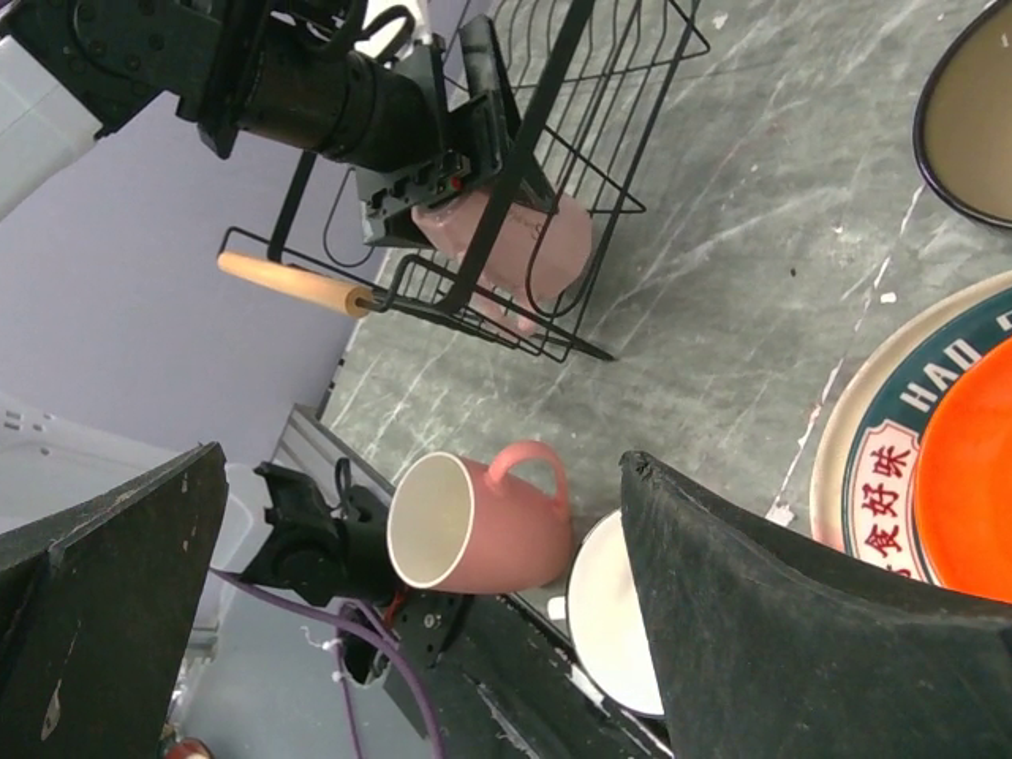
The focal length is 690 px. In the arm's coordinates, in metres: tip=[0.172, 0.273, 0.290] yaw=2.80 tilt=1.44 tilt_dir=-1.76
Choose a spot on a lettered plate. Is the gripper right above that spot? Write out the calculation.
Lettered plate: pixel (862, 521)
Where the gripper would land: (912, 609)
Gap right in the image: about 0.001 m
Gap up in the image: about 0.034 m
Image right, in the arm's axes = (cos(yaw), sin(yaw)) = (cos(2.80), sin(2.80)) = (-0.942, 0.335)
Image up, in the arm's axes = (-sin(yaw), cos(yaw)) = (-0.335, -0.942)
Move = gap right * image right + gap up * image up = 0.001 * (-0.942, 0.335) + 0.034 * (-0.335, -0.942) = (-0.012, -0.032) m
Target = tip + move = (0.172, 0.273) + (-0.012, -0.032) = (0.160, 0.241) m
Length of the move = sqrt((-0.012)^2 + (-0.032)^2) = 0.034 m
Lined up (within 0.02 m)? 0.034 >= 0.02, so no
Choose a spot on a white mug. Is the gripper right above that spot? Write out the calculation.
White mug: pixel (596, 607)
Where the gripper would land: (912, 609)
Gap right in the image: about -0.140 m
Gap up in the image: about 0.015 m
Image right, in the arm's axes = (cos(yaw), sin(yaw)) = (cos(2.80), sin(2.80)) = (-0.942, 0.335)
Image up, in the arm's axes = (-sin(yaw), cos(yaw)) = (-0.335, -0.942)
Move = gap right * image right + gap up * image up = -0.140 * (-0.942, 0.335) + 0.015 * (-0.335, -0.942) = (0.127, -0.061) m
Target = tip + move = (0.172, 0.273) + (0.127, -0.061) = (0.299, 0.212) m
Length of the move = sqrt(0.127^2 + (-0.061)^2) = 0.141 m
Lined up (within 0.02 m)? 0.141 >= 0.02, so no
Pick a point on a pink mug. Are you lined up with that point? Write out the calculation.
Pink mug: pixel (479, 528)
Where the gripper would land: (912, 609)
Gap right in the image: about -0.173 m
Gap up in the image: about 0.056 m
Image right, in the arm's axes = (cos(yaw), sin(yaw)) = (cos(2.80), sin(2.80)) = (-0.942, 0.335)
Image up, in the arm's axes = (-sin(yaw), cos(yaw)) = (-0.335, -0.942)
Move = gap right * image right + gap up * image up = -0.173 * (-0.942, 0.335) + 0.056 * (-0.335, -0.942) = (0.144, -0.111) m
Target = tip + move = (0.172, 0.273) + (0.144, -0.111) = (0.316, 0.162) m
Length of the move = sqrt(0.144^2 + (-0.111)^2) = 0.182 m
Lined up (within 0.02 m)? 0.182 >= 0.02, so no
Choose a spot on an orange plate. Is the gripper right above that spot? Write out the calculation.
Orange plate: pixel (1011, 462)
Where the gripper would land: (912, 609)
Gap right in the image: about 0.060 m
Gap up in the image: about 0.044 m
Image right, in the arm's axes = (cos(yaw), sin(yaw)) = (cos(2.80), sin(2.80)) = (-0.942, 0.335)
Image up, in the arm's axes = (-sin(yaw), cos(yaw)) = (-0.335, -0.942)
Move = gap right * image right + gap up * image up = 0.060 * (-0.942, 0.335) + 0.044 * (-0.335, -0.942) = (-0.071, -0.021) m
Target = tip + move = (0.172, 0.273) + (-0.071, -0.021) = (0.101, 0.252) m
Length of the move = sqrt((-0.071)^2 + (-0.021)^2) = 0.074 m
Lined up (within 0.02 m)? 0.074 >= 0.02, so no
